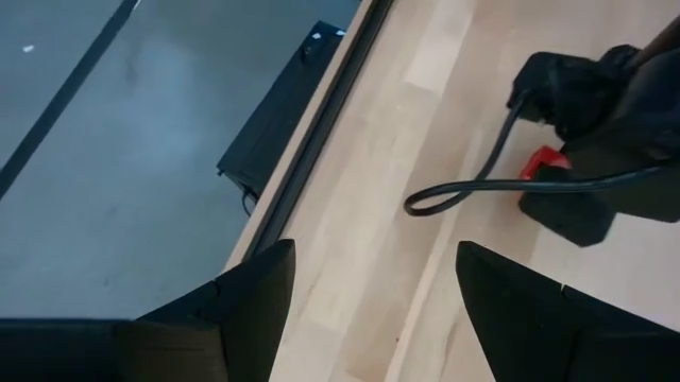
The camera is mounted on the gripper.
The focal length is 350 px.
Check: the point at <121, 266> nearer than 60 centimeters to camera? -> no
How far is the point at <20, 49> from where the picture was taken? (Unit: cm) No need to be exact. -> 146 centimeters
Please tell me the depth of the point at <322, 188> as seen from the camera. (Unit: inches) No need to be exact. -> 14 inches
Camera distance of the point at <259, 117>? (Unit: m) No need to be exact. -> 0.79 meters
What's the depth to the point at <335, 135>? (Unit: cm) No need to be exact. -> 38 centimeters
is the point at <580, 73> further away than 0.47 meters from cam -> no
